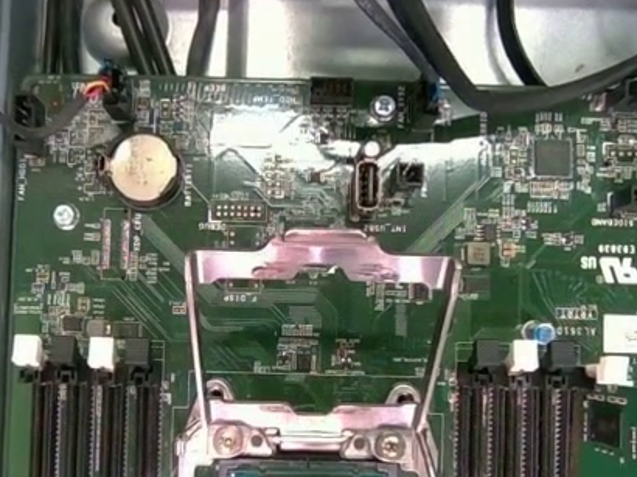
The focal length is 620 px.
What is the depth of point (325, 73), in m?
0.201
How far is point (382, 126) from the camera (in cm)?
18.7
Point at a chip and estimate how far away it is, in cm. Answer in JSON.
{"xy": [552, 154], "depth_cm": 18.6}
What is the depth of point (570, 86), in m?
0.178
